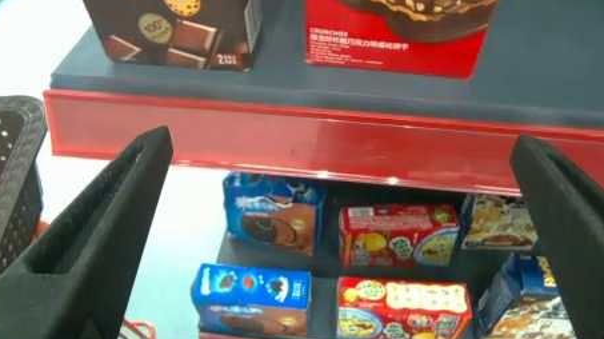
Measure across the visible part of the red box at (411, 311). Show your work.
True size ≈ 14.2 cm
Endpoints: (339, 308), (471, 315)
Size in pixels = sqrt((471 - 339)^2 + (315 - 308)^2) = 132 px
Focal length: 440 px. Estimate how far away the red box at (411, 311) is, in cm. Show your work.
Distance = focal length * true size / size in pixels = 440 * 14.2 / 132 = 47.3 cm
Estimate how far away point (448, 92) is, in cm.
23.2
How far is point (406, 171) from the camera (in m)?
0.238
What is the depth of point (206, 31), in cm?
23.5
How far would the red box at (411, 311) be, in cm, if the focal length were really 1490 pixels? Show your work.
Distance = focal length * true size / size in pixels = 1490 * 14.2 / 132 = 160.3 cm
